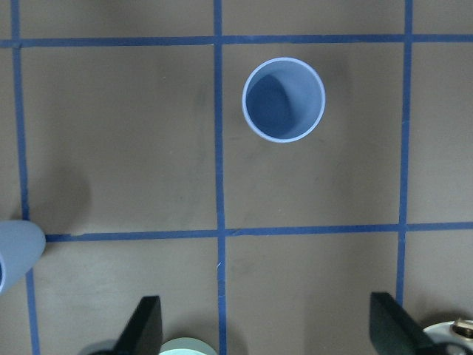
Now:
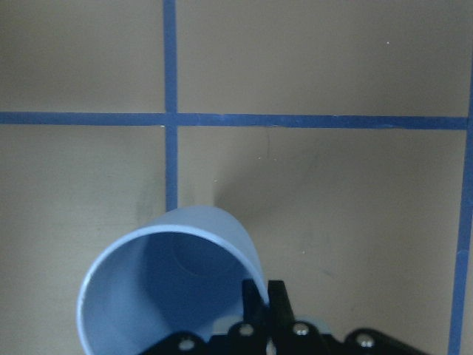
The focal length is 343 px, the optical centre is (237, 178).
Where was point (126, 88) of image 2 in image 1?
[187, 20]
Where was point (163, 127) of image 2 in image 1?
[213, 45]
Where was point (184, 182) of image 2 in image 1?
[227, 82]
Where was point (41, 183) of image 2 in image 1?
[129, 87]
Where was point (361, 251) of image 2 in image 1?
[343, 124]
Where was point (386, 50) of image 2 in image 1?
out of view
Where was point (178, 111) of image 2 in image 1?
[222, 34]
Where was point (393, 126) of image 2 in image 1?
[359, 40]
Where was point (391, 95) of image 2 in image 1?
[357, 20]
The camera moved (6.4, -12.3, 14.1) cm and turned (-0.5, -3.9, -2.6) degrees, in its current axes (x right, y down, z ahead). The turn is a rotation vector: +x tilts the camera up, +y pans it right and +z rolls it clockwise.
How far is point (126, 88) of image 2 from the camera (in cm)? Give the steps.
Match in image 1: (187, 20)
Lens distortion: small
With the camera's turn undone = (187, 20) rotated by (0.5, 3.9, 2.6) degrees = (218, 16)
Shift in x = 218 - 126 = 92 px
Pixels from centre = 218 - 237 = -19 px
Depth = (focal length · move right - pixels from centre · move ahead) / shift = (343 · 6.4 - (-19) · 14.1) / 92 = (2195.2 - (-267.9)) / 92 = 2463.1 / 92 = 26.8 cm
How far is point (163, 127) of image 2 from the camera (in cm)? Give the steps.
Match in image 1: (213, 45)
Lens distortion: small
With the camera's turn undone = (213, 45) rotated by (0.5, 3.9, 2.6) degrees = (242, 41)
Shift in y = 41 - 127 = -86 px
Pixels from centre = 41 - 178 = -137 px
Depth = (focal length · move down - pixels from centre · move ahead) / shift = (343 · (-12.3) - (-137) · 14.1) / (-86) = (-4218.9 - (-1931.7)) / (-86) = -2287.2 / (-86) = 26.6 cm
